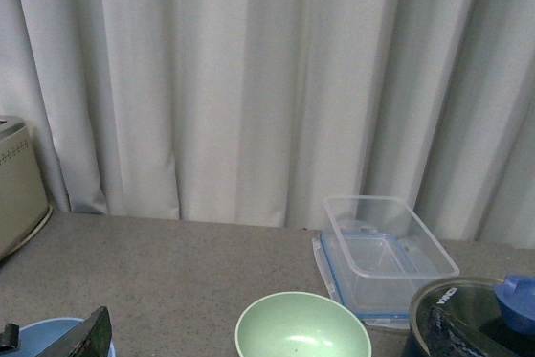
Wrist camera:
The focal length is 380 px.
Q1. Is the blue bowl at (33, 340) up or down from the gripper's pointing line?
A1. You'd move down.

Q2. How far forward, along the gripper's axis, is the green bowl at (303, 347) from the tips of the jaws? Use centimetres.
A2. 23.2 cm or so.

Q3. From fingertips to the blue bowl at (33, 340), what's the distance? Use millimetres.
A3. 349 mm.

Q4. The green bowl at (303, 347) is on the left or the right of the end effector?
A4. For the green bowl at (303, 347), it's right.

